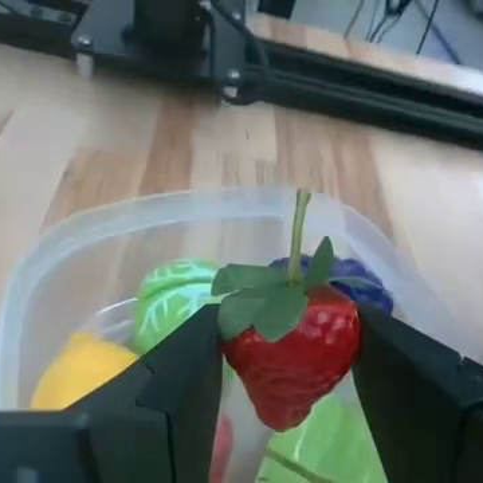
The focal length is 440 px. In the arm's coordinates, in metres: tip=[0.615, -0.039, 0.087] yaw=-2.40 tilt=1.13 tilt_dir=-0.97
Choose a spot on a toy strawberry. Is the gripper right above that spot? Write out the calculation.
Toy strawberry: at (289, 319)
Spot straight below the gripper: (287, 318)
Gap right in the picture ~ -0.005 m
Gap up in the picture ~ -0.012 m
Picture right, in the arm's axes = (cos(yaw), sin(yaw)) = (cos(-2.40), sin(-2.40)) = (-0.737, -0.675)
Picture up, in the arm's axes = (-sin(yaw), cos(yaw)) = (0.675, -0.737)
Move = gap right * picture right + gap up * picture up = -0.005 * (-0.737, -0.675) + (-0.012) * (0.675, -0.737) = (-0.004, 0.012) m
New position = tip + move = (0.615, -0.039) + (-0.004, 0.012) = (0.611, -0.027) m
Length of the move = sqrt((-0.004)**2 + 0.012**2) = 0.013 m
Lined up (within 0.02 m)? 0.013 < 0.02, so yes
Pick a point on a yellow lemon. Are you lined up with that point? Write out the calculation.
Yellow lemon: at (95, 360)
Spot straight below the gripper: (287, 318)
Gap right in the picture ~ -0.046 m
Gap up in the picture ~ 0.006 m, after correcting for the viewing angle (in raw pixels, the point is below the landing spot)
Picture right, in the arm's axes = (cos(yaw), sin(yaw)) = (cos(-2.40), sin(-2.40)) = (-0.737, -0.675)
Picture up, in the arm's axes = (-sin(yaw), cos(yaw)) = (0.675, -0.737)
Move = gap right * picture right + gap up * picture up = -0.046 * (-0.737, -0.675) + 0.006 * (0.675, -0.737) = (0.038, 0.027) m
New position = tip + move = (0.615, -0.039) + (0.038, 0.027) = (0.653, -0.012) m
Length of the move = sqrt(0.038**2 + 0.027**2) = 0.047 m
Lined up (within 0.02 m)? 0.047 >= 0.02, so no
